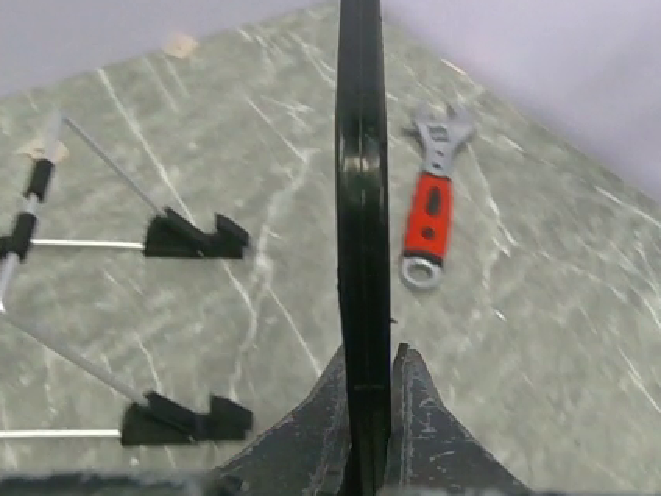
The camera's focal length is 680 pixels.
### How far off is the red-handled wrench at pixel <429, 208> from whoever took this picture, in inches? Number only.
22.3

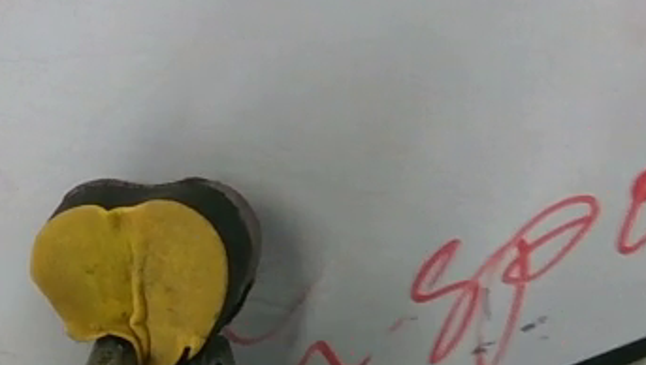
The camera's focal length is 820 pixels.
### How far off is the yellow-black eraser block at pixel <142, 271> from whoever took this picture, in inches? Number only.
4.7

